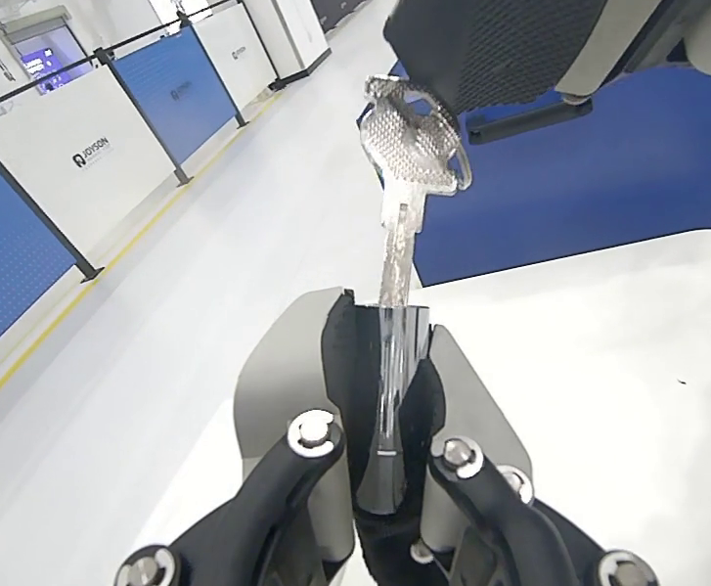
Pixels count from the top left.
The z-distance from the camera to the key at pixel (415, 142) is 4.8 inches.
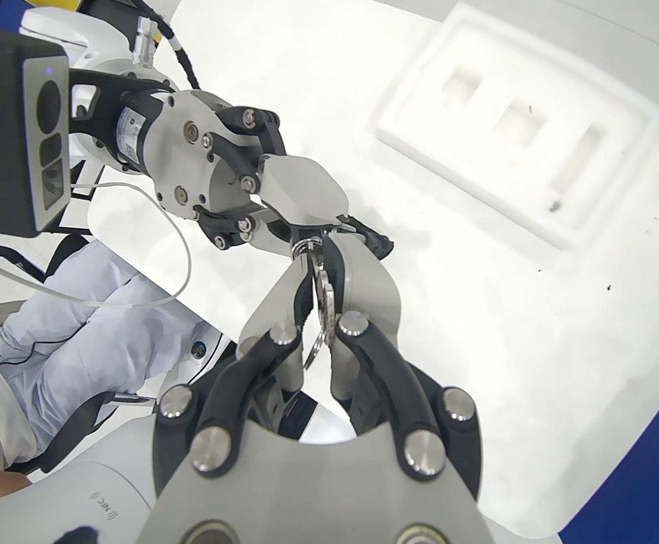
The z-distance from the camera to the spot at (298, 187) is 5.6 inches.
